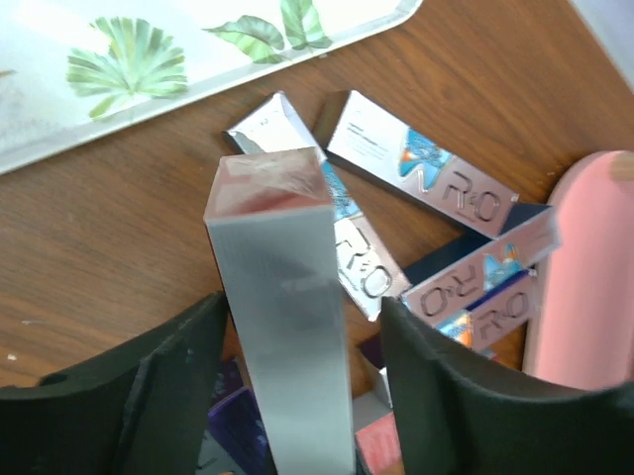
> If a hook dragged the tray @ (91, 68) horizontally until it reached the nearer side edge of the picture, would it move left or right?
left
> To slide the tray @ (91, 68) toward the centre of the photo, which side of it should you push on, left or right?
left
